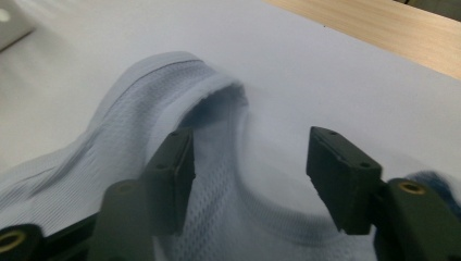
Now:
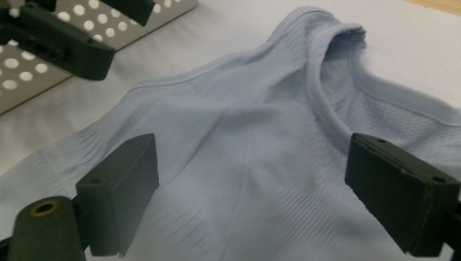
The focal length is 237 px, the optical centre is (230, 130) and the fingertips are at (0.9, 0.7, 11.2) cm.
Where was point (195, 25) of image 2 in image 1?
[25, 65]
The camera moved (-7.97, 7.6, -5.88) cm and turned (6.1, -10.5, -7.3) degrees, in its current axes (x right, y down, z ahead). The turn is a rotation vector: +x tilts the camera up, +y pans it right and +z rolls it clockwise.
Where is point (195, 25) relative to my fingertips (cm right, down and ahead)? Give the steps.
Match in image 1: (25, 65)
Lens distortion: small
Corrected for the turn = (25, 65) rotated by (-6.1, 10.5, 7.3) degrees = (102, 78)
Parallax in x = 102 - 195 = -93 px
Pixels from centre = 102 - 230 = -128 px
Depth = (focal length * move right - pixels from centre * move ahead) / parallax = (237 * (-7.97) - (-128) * (-5.88)) / (-93) = (-1888.89 - 752.64) / (-93) = -2641.53 / (-93) = 28.4 cm
Right of the camera = (x - centre x) * depth / focal length = (195 - 230) * 28.4 / 237 = -4.2 cm
Down from the camera = (y - centre y) * depth / focal length = (25 - 130) * 28.4 / 237 = -12.6 cm
Offset = (right, down, depth) - fingertips = (-4.2, -12.6, 28.4) - (0.9, 0.7, 11.2) = (-5.1, -13.3, 17.2) cm
Would closing now pinch that exact spot? no
